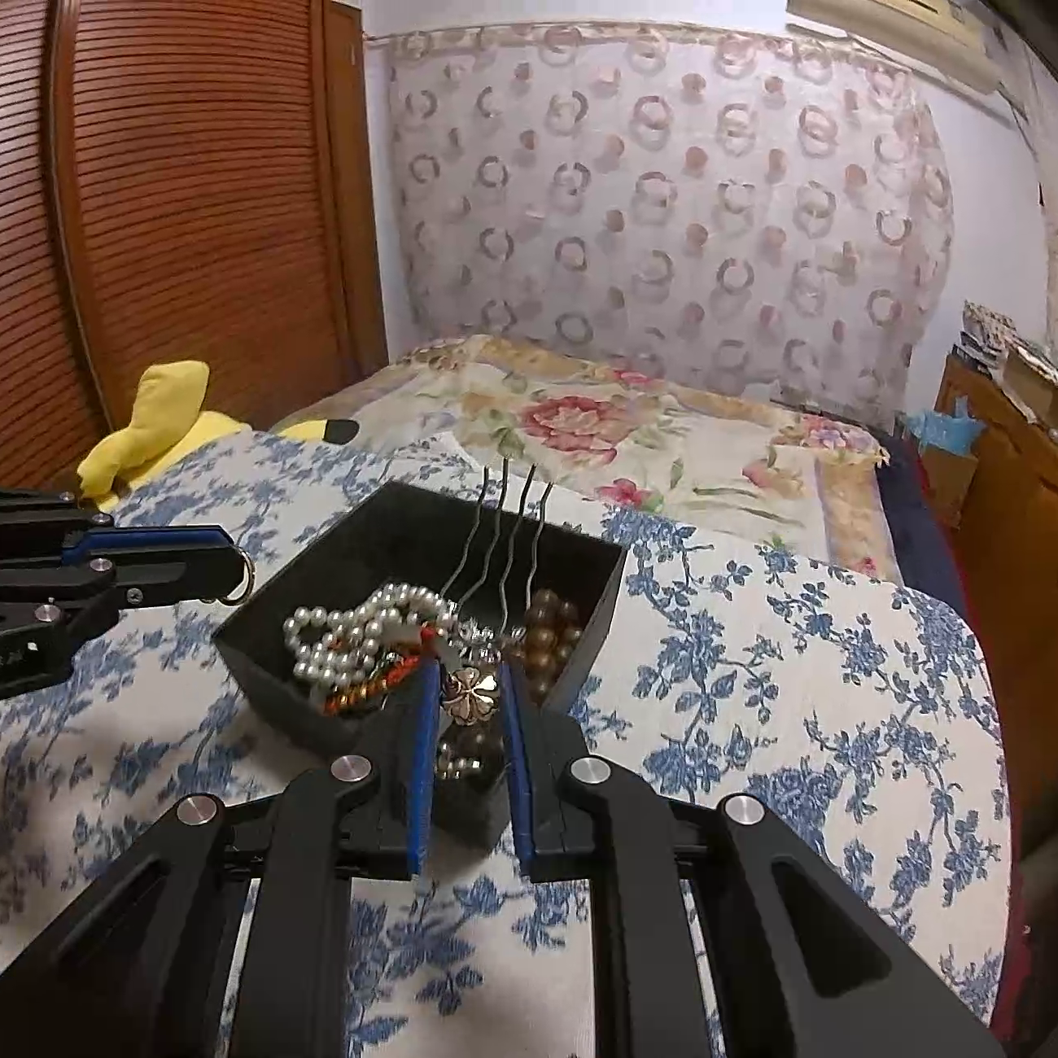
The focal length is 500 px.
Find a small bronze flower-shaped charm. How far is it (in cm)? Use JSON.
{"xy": [469, 696], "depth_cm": 12.8}
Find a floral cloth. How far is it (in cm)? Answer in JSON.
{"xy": [754, 472], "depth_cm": 89.5}
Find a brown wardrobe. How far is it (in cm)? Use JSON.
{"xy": [148, 177], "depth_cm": 58.7}
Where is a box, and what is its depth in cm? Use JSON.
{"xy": [406, 534], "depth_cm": 26.5}
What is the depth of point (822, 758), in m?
0.17
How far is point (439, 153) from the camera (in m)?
1.63
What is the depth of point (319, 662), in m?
0.22
